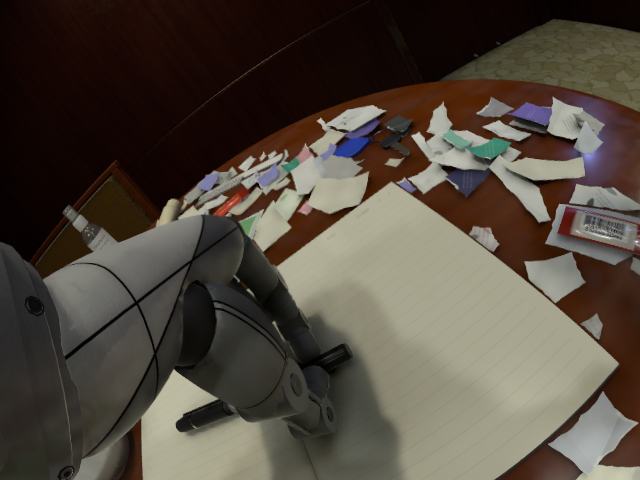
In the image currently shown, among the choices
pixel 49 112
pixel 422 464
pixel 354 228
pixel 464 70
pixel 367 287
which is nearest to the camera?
pixel 422 464

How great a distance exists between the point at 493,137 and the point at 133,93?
4.264 ft

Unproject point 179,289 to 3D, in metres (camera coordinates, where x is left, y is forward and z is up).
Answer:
(0.035, 0.077, -0.012)

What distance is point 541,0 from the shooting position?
1.846 m

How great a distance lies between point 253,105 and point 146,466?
4.176 feet

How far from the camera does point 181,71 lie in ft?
3.519

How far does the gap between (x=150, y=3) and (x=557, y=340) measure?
1420 millimetres

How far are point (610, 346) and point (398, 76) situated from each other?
1.455 meters

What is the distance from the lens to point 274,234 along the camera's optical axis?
30.3 cm

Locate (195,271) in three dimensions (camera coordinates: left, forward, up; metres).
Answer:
(0.035, 0.088, -0.009)

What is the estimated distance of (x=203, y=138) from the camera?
123.8 centimetres

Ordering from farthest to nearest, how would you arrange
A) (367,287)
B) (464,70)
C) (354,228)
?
(464,70), (354,228), (367,287)

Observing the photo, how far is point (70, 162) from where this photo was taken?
1.099 metres

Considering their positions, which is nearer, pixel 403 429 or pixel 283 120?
pixel 403 429

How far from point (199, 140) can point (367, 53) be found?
0.793m

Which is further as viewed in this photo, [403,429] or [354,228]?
[354,228]

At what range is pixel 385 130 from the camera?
326 mm

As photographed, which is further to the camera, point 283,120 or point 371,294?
point 283,120

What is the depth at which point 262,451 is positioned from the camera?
15.3 cm

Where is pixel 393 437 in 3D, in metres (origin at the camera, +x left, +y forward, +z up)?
(-0.033, 0.127, -0.089)

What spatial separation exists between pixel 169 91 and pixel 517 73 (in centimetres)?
201.1

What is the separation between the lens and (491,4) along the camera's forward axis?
182.2cm

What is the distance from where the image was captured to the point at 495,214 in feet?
0.606
